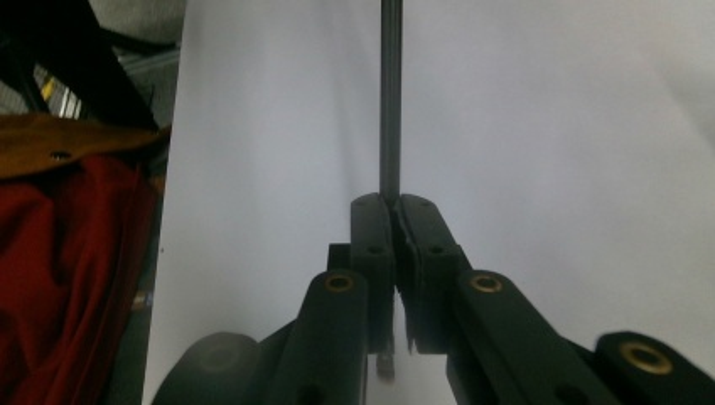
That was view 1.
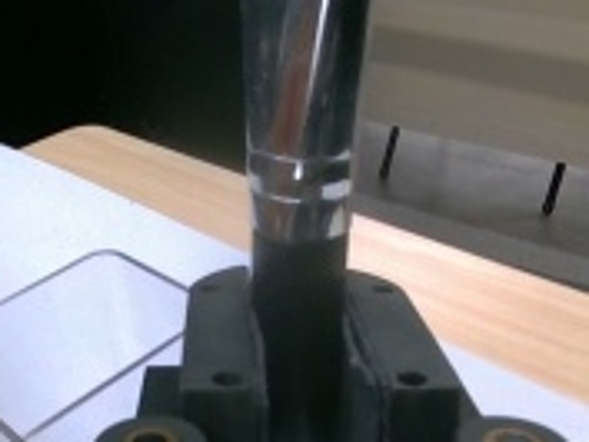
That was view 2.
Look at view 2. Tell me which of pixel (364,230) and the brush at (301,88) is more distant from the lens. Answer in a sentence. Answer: Measured from the camera, the farther of pixel (364,230) and the brush at (301,88) is pixel (364,230).
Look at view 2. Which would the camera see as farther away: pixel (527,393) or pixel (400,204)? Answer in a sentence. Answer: Comparing pixel (527,393) with pixel (400,204), the object at greater depth is pixel (400,204).
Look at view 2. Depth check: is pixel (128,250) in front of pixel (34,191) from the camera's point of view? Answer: Yes
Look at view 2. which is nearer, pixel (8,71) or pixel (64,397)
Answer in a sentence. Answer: Of pixel (64,397) and pixel (8,71), the one nearer the lens is pixel (64,397).
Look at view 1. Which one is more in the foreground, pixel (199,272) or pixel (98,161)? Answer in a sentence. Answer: Between pixel (199,272) and pixel (98,161), the one that comes first in depth is pixel (199,272).
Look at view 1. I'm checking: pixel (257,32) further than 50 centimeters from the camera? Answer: No
